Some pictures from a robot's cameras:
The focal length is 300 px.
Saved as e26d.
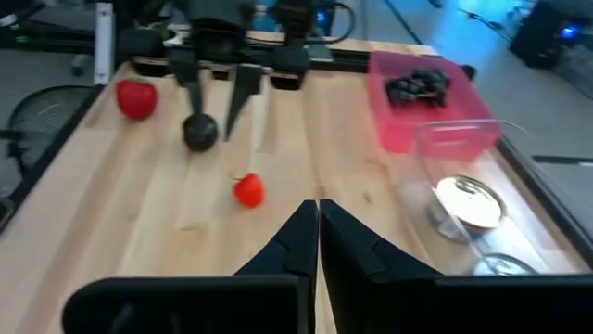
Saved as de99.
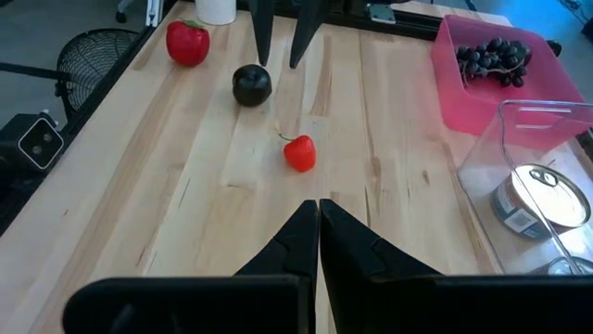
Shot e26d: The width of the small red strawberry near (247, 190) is four centimetres.
